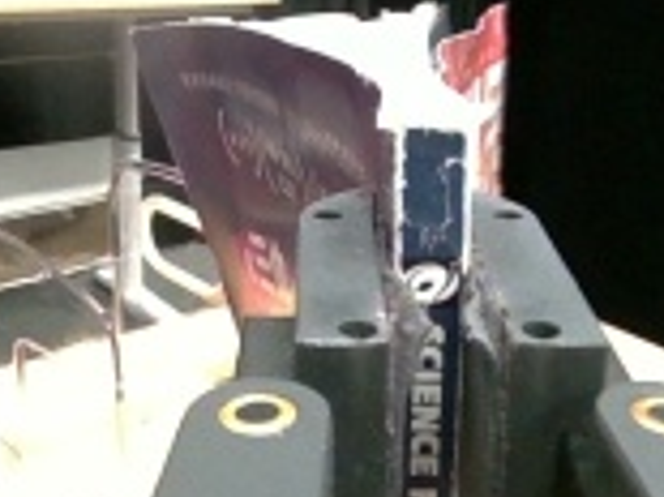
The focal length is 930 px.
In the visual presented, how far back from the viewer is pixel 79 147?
2.066 metres

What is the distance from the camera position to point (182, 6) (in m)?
1.663

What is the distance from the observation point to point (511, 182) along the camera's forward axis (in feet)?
5.794

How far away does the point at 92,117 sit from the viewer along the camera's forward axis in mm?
2088

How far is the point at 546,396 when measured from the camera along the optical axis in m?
0.081

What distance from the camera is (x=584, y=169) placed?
1.637m

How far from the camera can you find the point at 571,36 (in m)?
1.609

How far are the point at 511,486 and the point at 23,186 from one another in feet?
6.701

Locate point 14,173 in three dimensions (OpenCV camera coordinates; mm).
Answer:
(-683, -162, 1987)

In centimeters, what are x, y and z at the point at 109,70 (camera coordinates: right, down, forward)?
(-50.1, -40.0, 207.1)

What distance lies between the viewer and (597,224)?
64.50 inches

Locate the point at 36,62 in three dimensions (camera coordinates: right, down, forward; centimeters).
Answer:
(-63.3, -39.9, 196.7)

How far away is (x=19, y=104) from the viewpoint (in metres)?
1.980
